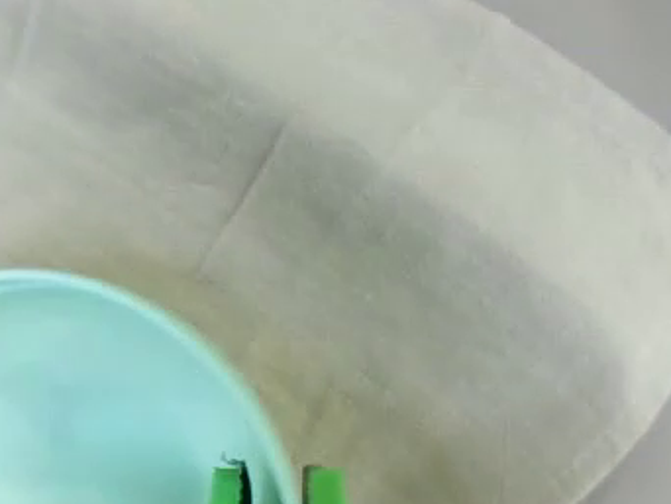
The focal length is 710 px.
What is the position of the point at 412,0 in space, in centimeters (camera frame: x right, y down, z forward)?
(2.3, -7.1, 19.3)

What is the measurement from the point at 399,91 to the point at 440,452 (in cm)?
9.7

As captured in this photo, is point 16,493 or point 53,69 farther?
point 53,69

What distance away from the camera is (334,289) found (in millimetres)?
181

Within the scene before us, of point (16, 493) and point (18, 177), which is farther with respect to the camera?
point (18, 177)

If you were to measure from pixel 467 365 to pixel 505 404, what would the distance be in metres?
0.01

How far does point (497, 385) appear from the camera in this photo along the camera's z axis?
0.575ft

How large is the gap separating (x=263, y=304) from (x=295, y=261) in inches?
0.55

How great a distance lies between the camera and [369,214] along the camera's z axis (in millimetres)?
177

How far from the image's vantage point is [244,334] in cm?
18.4

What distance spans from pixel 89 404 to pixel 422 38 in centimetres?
13.1

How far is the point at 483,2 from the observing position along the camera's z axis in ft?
0.63

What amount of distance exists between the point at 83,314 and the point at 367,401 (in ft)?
0.25

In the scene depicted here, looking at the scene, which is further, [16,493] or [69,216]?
[69,216]

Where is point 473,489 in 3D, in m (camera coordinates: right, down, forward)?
(0.037, 0.060, 0.175)

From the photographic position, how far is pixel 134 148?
184mm

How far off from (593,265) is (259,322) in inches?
3.65

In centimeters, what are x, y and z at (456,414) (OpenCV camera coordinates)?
(3.1, 4.1, 17.7)

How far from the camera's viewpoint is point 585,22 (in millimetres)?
193

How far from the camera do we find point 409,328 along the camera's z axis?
0.18 metres

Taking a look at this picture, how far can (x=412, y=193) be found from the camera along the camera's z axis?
0.595ft
